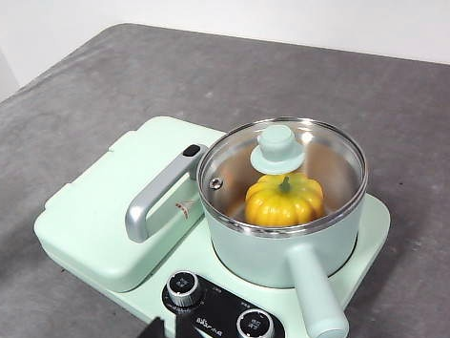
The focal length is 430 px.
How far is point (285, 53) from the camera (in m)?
0.823
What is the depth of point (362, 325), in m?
0.443
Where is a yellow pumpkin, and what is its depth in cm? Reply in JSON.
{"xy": [288, 200], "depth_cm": 43.5}
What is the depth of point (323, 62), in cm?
77.4
